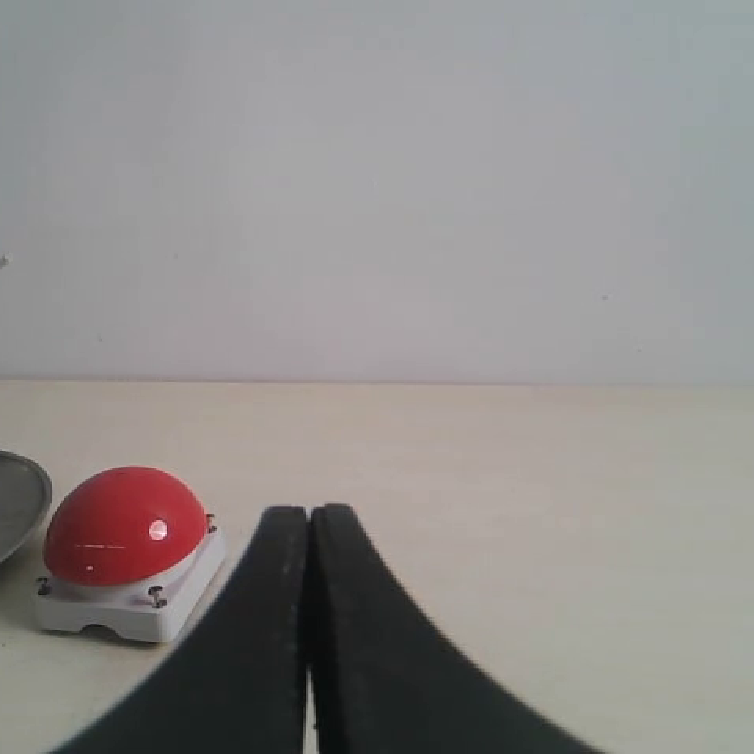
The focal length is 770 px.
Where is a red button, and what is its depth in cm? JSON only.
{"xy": [131, 522], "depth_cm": 42.2}
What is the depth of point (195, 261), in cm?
70.5
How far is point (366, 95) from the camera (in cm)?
62.0
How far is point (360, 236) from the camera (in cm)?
66.8
